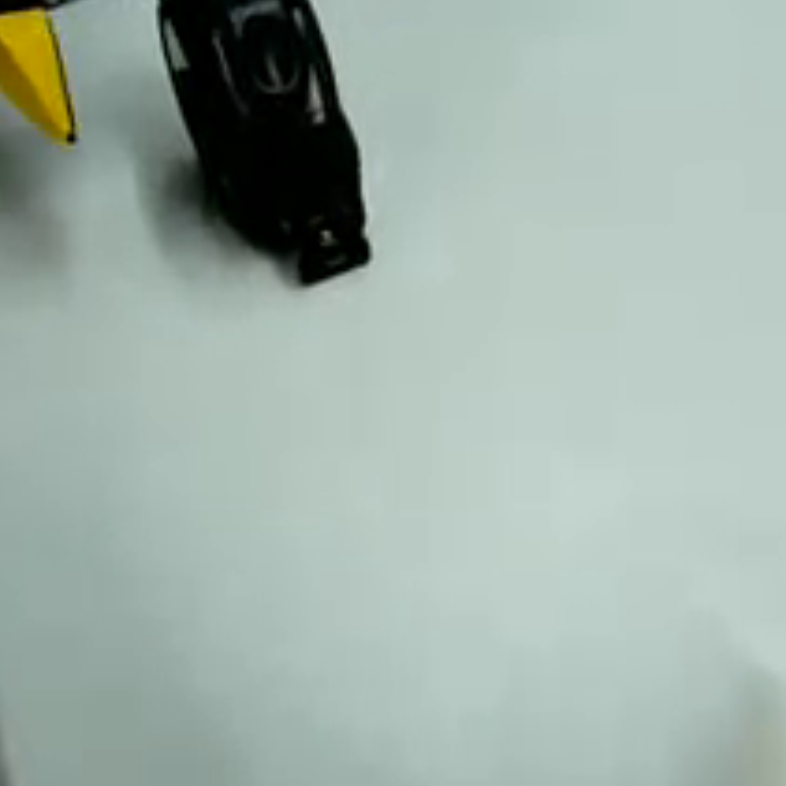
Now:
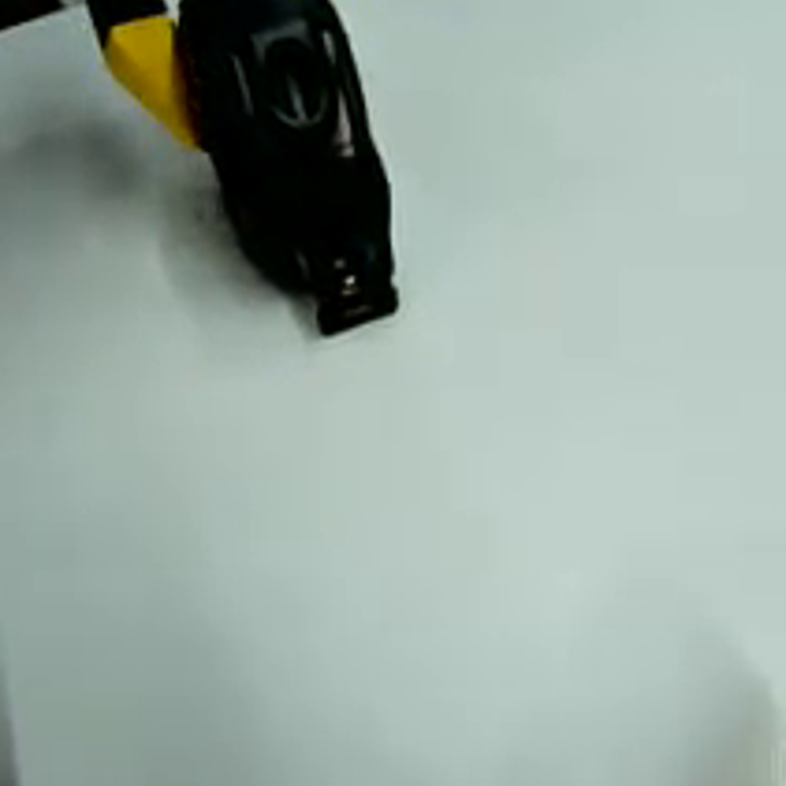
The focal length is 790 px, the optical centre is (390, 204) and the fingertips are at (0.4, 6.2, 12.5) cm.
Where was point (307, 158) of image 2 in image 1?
[282, 124]
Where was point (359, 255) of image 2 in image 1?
[334, 210]
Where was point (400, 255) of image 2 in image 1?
[371, 209]
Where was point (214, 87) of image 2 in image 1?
[195, 61]
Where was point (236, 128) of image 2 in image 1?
[217, 98]
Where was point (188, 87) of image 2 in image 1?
[171, 62]
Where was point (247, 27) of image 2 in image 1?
[225, 6]
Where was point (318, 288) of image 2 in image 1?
[298, 242]
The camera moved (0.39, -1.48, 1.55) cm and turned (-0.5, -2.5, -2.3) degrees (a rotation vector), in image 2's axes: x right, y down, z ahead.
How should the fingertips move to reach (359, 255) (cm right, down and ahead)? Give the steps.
Match in image 1: (334, 210)
Lens distortion: small
Corrected for the turn = (334, 210) rotated by (0.5, 2.5, 2.3) degrees = (368, 202)
Shift in y = 202 - 255 = -53 px
Pixels from centre = 202 - 204 = -2 px
Depth = (focal length · move down - pixels from centre · move ahead) / shift = (790 · (-1.48) - (-2) · 1.55) / (-53) = (-1169.2 - (-3.1)) / (-53) = -1166.1 / (-53) = 22.0 cm
Right of the camera = (x - centre x) · depth / focal length = (359 - 390) · 22.0 / 790 = -0.9 cm
Down from the camera = (y - centre y) · depth / focal length = (255 - 204) · 22.0 / 790 = 1.4 cm
Offset = (right, down, depth) - fingertips = (-0.9, 1.4, 22.0) - (0.4, 6.2, 12.5) = (-1.3, -4.8, 9.5) cm
Between the fingers? no
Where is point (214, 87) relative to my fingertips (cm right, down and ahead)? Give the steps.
Match in image 1: (195, 61)
Lens distortion: small
Corrected for the turn = (195, 61) rotated by (0.5, 2.5, 2.3) degrees = (237, 48)
Shift in y = 48 - 87 = -39 px
Pixels from centre = 48 - 204 = -156 px
Depth = (focal length · move down - pixels from centre · move ahead) / shift = (790 · (-1.48) - (-156) · 1.55) / (-39) = (-1169.2 - (-241.8)) / (-39) = -927.4 / (-39) = 23.8 cm
Right of the camera = (x - centre x) · depth / focal length = (214 - 390) · 23.8 / 790 = -5.3 cm
Down from the camera = (y - centre y) · depth / focal length = (87 - 204) · 23.8 / 790 = -3.5 cm
Offset = (right, down, depth) - fingertips = (-5.3, -3.5, 23.8) - (0.4, 6.2, 12.5) = (-5.7, -9.7, 11.3) cm
Between the fingers? no
